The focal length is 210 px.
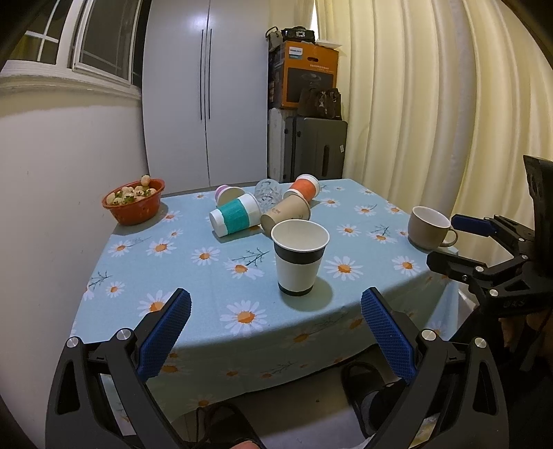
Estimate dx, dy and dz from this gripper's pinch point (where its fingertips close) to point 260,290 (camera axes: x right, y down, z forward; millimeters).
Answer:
(-25, 53, 174)

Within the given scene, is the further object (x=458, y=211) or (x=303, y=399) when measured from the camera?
(x=458, y=211)

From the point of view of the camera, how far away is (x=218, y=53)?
115.4 centimetres

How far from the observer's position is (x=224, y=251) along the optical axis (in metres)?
0.38

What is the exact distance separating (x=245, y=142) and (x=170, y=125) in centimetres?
62.6

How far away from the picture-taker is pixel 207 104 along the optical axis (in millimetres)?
1359

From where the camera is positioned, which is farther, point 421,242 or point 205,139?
point 205,139

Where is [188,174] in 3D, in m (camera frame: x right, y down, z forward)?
(-0.723, -0.464, 1.592)

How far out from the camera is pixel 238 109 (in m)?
1.46

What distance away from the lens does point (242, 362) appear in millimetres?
269

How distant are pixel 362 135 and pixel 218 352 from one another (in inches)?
54.53

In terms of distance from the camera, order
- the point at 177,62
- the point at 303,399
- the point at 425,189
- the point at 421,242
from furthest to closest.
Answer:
the point at 177,62 → the point at 425,189 → the point at 303,399 → the point at 421,242

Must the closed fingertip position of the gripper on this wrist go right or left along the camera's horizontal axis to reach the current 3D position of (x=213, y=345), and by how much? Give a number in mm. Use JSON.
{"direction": "left", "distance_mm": 79}

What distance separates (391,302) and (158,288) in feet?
1.30

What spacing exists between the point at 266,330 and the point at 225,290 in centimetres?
9.0

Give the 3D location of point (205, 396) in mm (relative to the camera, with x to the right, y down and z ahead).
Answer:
(-136, 313, 298)

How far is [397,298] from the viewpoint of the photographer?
0.33 metres

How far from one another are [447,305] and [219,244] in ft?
1.82

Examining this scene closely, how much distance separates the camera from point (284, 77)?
3.913ft

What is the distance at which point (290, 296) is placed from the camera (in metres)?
0.30

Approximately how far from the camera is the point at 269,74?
139.9 centimetres

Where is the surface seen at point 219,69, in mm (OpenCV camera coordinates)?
(-440, -1221, 1234)

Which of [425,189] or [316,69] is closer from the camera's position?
[425,189]

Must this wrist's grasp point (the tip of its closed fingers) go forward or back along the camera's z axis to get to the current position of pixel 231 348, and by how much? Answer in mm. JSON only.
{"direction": "forward", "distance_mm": 109}

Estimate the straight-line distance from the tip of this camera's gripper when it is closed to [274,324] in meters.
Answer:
0.15

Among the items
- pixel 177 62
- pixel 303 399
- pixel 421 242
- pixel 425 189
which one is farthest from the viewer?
pixel 177 62

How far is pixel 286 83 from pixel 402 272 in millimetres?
1419
